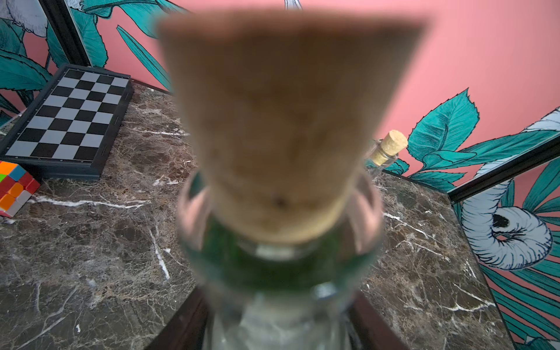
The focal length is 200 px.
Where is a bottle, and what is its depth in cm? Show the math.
Position in the image: (383, 152)
Endpoints: (374, 140), (392, 163)
Span in the image = sqrt((392 - 374)^2 + (163 - 140)^2) = 29 px
Physical span: about 3.3 cm
Depth = focal length * physical span / span in the image = 200 * 3.3 / 29 = 22.8 cm
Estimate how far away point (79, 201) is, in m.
0.33
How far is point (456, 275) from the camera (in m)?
0.49
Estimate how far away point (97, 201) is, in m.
0.34
